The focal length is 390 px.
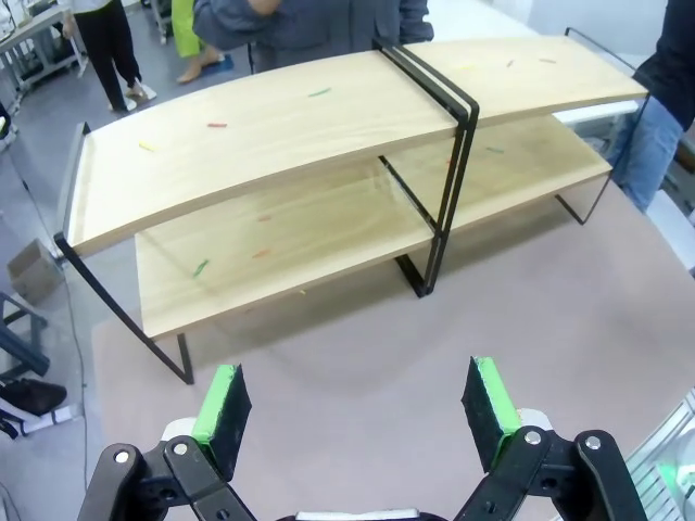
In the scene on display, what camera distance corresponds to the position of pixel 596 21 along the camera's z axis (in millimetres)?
1525

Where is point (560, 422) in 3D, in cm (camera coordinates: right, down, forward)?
(32.9, 24.1, 51.6)

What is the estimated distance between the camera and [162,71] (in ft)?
8.948

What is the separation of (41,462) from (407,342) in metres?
1.559

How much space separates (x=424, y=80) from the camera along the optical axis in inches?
15.66

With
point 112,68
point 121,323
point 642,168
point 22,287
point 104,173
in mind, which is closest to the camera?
point 104,173

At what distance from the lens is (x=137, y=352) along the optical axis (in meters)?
0.592

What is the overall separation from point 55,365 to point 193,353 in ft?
4.205

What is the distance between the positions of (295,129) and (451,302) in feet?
1.323

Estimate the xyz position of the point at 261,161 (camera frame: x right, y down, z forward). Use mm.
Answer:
(-78, -95, 341)

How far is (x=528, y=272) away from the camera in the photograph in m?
0.670

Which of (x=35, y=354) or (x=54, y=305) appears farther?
(x=54, y=305)

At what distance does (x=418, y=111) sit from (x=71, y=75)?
171.64 inches

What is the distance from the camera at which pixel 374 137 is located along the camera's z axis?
0.357 metres

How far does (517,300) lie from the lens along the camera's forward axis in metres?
0.640

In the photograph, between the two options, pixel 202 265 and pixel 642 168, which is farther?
pixel 642 168

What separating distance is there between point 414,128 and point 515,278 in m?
0.411

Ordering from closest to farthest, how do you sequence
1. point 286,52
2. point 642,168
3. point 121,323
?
point 121,323 → point 286,52 → point 642,168

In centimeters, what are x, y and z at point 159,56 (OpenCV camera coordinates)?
(-169.6, -188.1, 291.2)

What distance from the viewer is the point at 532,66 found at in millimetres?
462

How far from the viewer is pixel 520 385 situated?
21.86 inches

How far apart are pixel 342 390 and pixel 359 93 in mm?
404
